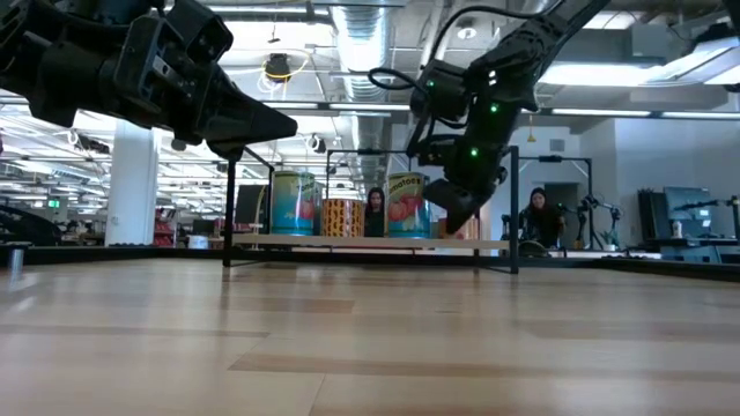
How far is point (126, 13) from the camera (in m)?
0.317
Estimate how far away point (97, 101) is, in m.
0.308
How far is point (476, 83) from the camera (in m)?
0.488
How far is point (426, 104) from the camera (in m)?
0.485
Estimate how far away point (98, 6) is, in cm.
30.5
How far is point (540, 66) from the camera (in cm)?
44.4
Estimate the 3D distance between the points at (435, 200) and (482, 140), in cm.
9.6
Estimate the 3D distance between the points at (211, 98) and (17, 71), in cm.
17.2
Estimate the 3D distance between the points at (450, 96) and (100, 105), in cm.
36.1
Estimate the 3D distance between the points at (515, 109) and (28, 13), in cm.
46.9
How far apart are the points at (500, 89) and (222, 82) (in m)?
0.313
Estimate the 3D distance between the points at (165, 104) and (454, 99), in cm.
32.1
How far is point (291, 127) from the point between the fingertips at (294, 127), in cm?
0.5
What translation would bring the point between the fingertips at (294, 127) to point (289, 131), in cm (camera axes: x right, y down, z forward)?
-0.3, 0.4, -0.5
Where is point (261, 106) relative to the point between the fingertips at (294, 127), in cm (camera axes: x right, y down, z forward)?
-2.5, -1.5, -1.1
